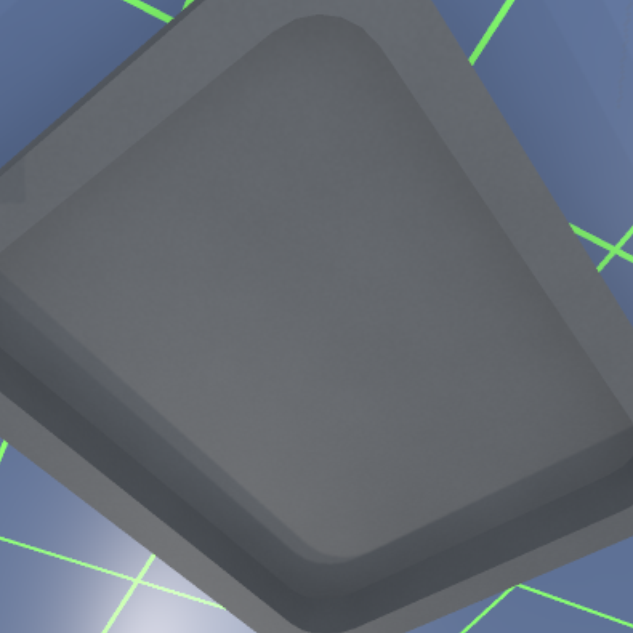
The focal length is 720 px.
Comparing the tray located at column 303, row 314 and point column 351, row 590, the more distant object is point column 351, row 590.
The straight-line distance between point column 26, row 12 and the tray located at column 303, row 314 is 61 millimeters.
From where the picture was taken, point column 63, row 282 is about 114 millimeters away.
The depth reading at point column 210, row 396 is 129 millimeters.
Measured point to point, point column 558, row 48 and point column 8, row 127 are 79 millimeters apart.
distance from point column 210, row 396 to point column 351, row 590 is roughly 62 millimeters
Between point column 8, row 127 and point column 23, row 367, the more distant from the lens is point column 23, row 367.
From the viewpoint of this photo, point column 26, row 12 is 94 millimeters away.
